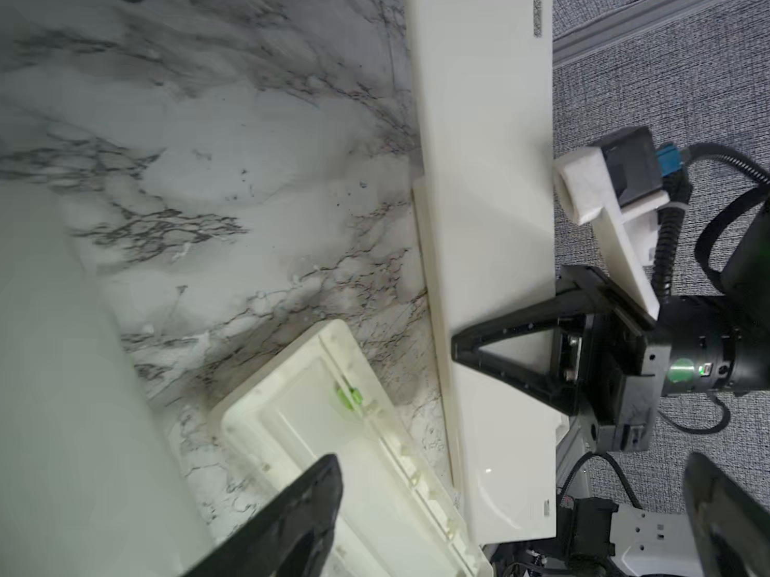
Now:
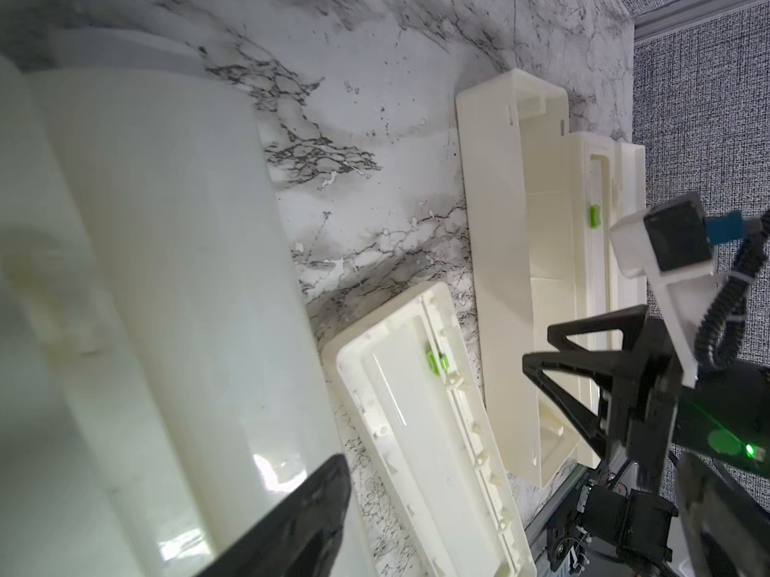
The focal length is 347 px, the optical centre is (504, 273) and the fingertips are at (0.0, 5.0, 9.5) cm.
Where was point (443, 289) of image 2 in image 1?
[343, 327]
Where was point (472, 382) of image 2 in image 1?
[393, 412]
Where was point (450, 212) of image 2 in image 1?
[338, 262]
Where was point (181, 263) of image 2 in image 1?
out of view
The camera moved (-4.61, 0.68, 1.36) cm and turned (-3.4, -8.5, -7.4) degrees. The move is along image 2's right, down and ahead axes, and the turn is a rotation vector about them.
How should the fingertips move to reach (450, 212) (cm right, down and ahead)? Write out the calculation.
Same point in image 1: (338, 262)
Lens distortion: small
Without the rotation = (338, 262) rotated by (3.4, 8.5, 7.4) degrees = (401, 226)
Parallax in x = 401 - 450 = -49 px
Pixels from centre = 401 - 504 = -103 px
Depth = (focal length · move right - pixels from centre · move ahead) / parallax = (347 · (-4.61) - (-103) · 1.36) / (-49) = (-1599.67 - (-140.08)) / (-49) = -1459.59 / (-49) = 29.8 cm
Right of the camera ≈ -4.7 cm
Down from the camera ≈ -4.9 cm
Offset = (right, down, depth) - fingertips = (-4.7, -4.9, 29.8) - (0.0, 5.0, 9.5) = (-4.7, -9.9, 20.3) cm
If I closed now, would that point be between the fingertips? no
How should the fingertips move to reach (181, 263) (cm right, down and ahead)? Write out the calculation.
Same point in image 1: out of view, so can't triangulate
Depth by eye ≈ 12.1 cm
Right of the camera = (x - centre x) · depth / focal length = (181 - 504) · 12.1 / 347 = -11.3 cm
Down from the camera = (y - centre y) · depth / focal length = (263 - 273) · 12.1 / 347 = -0.3 cm
Offset = (right, down, depth) - fingertips = (-11.3, -0.3, 12.1) - (0.0, 5.0, 9.5) = (-11.3, -5.3, 2.6) cm
If I closed now, would that point be between the fingertips? no
